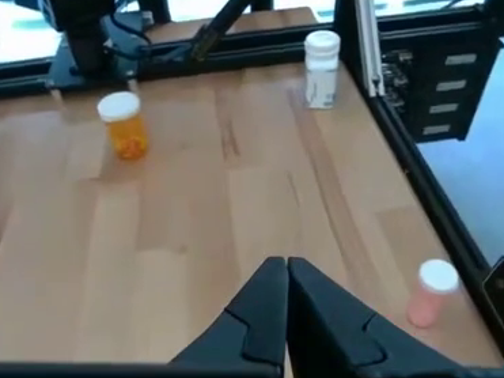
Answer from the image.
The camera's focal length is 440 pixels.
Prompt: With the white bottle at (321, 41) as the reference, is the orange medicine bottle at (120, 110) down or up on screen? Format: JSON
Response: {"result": "down"}

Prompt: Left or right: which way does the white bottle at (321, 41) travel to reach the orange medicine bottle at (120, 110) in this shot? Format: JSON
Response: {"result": "left"}

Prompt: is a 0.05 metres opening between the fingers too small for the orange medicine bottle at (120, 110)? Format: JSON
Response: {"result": false}

